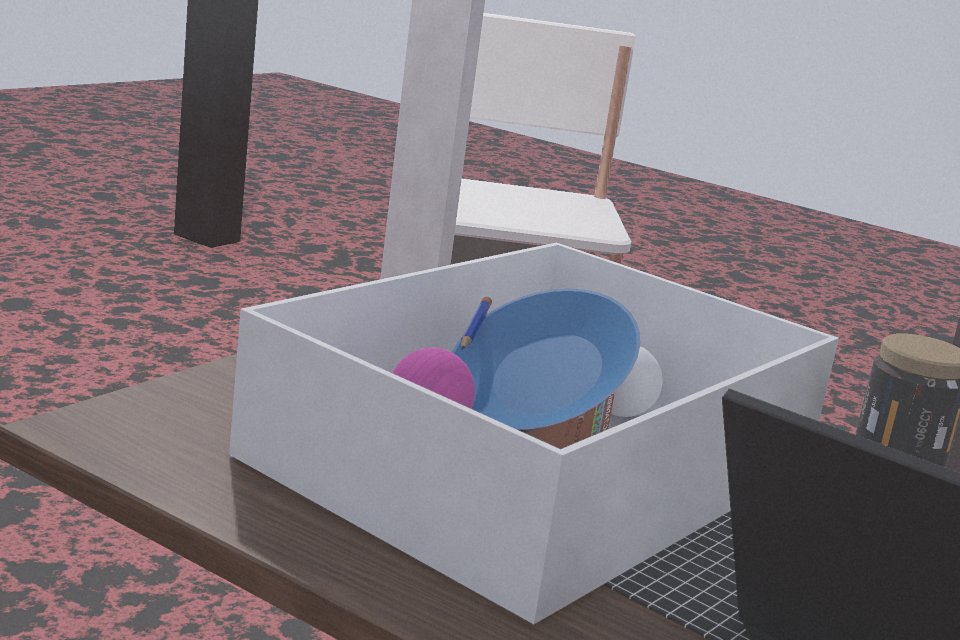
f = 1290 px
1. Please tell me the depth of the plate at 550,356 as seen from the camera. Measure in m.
1.079 metres, roughly.
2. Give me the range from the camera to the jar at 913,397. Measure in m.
It's about 1.047 metres away.
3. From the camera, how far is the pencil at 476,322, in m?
Estimated at 1.088 metres.
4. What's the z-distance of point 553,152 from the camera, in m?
I'd estimate 5.938 metres.
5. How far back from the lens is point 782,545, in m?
Approximately 0.767 metres.
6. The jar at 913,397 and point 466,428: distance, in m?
About 0.419 metres apart.
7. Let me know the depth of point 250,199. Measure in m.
I'd say 4.427 metres.
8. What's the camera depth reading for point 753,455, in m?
It's about 0.729 metres away.
